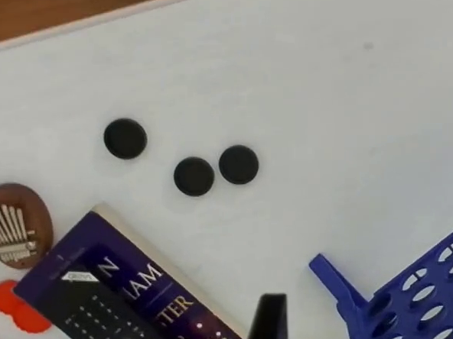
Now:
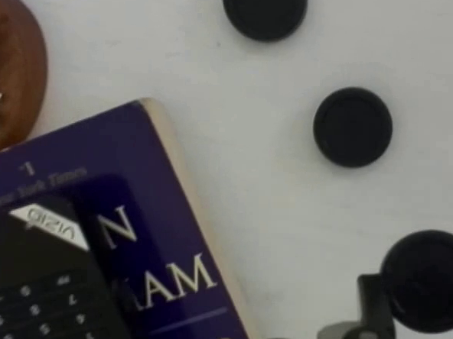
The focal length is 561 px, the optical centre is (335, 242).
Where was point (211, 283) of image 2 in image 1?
[160, 274]
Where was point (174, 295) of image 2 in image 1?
[147, 286]
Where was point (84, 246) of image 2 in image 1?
[97, 280]
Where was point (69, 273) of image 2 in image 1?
[95, 294]
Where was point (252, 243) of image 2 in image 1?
[176, 248]
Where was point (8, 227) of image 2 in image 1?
[62, 285]
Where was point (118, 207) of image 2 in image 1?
[104, 257]
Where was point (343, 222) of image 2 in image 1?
[212, 220]
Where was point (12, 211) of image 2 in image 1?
[62, 278]
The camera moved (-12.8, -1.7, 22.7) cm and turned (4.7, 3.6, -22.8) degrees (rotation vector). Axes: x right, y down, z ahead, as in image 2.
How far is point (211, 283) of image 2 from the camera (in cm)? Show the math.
In image 1: (160, 274)
Lens distortion: small
With the camera's turn undone = (160, 274) rotated by (-4.7, -3.6, 22.8) degrees = (113, 241)
Shift in x = 113 − 211 = -98 px
Pixels from centre = 113 − 335 = -222 px
Depth = (focal length × move right − pixels from centre × move ahead) / shift = (561 × (-12.8) − (-222) × 22.7) / (-98) = (-7180.8 − (-5039.4)) / (-98) = -2141.4 / (-98) = 21.9 cm
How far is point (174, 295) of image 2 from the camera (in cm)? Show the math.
In image 1: (147, 286)
Lens distortion: small
With the camera's turn undone = (147, 286) rotated by (-4.7, -3.6, 22.8) degrees = (95, 247)
Shift in x = 95 − 174 = -79 px
Pixels from centre = 95 − 335 = -240 px
Depth = (focal length × move right − pixels from centre × move ahead) / shift = (561 × (-12.8) − (-240) × 22.7) / (-79) = (-7180.8 − (-5448)) / (-79) = -1732.8 / (-79) = 21.9 cm
